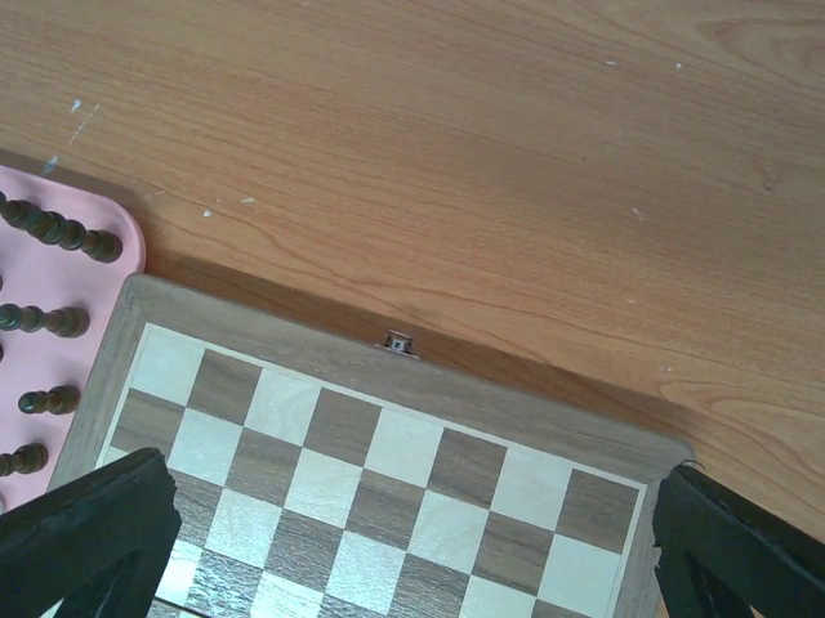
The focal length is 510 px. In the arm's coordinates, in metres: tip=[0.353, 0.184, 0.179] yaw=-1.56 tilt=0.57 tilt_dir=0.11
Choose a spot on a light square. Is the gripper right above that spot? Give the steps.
Light square: pixel (405, 440)
Where the gripper would land: (439, 417)
Gap right in the image ≈ -0.016 m
Gap up in the image ≈ -0.011 m
Image right, in the arm's axes = (cos(yaw), sin(yaw)) = (cos(-1.56), sin(-1.56)) = (0.011, -1.000)
Image up, in the arm's axes = (-sin(yaw), cos(yaw)) = (1.000, 0.011)
Move = gap right * image right + gap up * image up = -0.016 * (0.011, -1.000) + (-0.011) * (1.000, 0.011) = (-0.011, 0.016) m
New position = tip + move = (0.353, 0.184) + (-0.011, 0.016) = (0.342, 0.200) m
Length of the move = sqrt((-0.011)^2 + 0.016^2) = 0.019 m
Lined up (within 0.02 m)? 0.019 < 0.02, so yes
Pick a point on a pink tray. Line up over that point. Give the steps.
Pink tray: pixel (49, 277)
Where the gripper would land: (439, 417)
Gap right in the image ≈ -0.219 m
Gap up in the image ≈ 0.072 m
Image right, in the arm's axes = (cos(yaw), sin(yaw)) = (cos(-1.56), sin(-1.56)) = (0.011, -1.000)
Image up, in the arm's axes = (-sin(yaw), cos(yaw)) = (1.000, 0.011)
Move = gap right * image right + gap up * image up = -0.219 * (0.011, -1.000) + 0.072 * (1.000, 0.011) = (0.070, 0.220) m
New position = tip + move = (0.353, 0.184) + (0.070, 0.220) = (0.423, 0.404) m
Length of the move = sqrt(0.070^2 + 0.220^2) = 0.231 m
Lined up before the move (within 0.02 m)? 0.231 >= 0.02, so no
